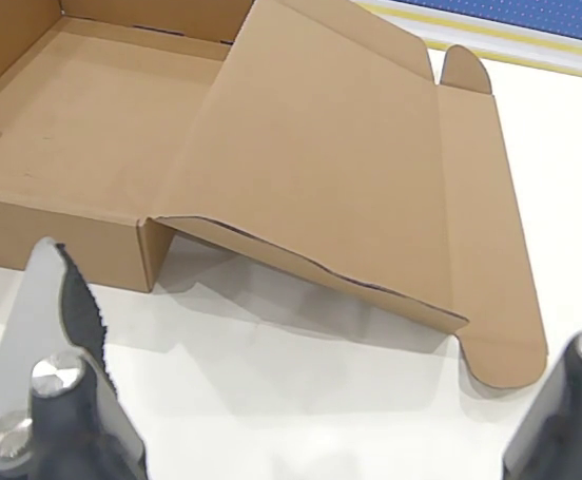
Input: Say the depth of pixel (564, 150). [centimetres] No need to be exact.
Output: Maybe 47 cm.
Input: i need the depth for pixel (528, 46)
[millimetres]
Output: Looks like 2324 mm.
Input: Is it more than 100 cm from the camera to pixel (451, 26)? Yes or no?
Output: yes
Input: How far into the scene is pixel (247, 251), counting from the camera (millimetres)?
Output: Estimated at 287 mm.
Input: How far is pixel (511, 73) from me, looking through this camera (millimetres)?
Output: 559 mm, roughly.
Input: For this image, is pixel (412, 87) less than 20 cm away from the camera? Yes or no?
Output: no
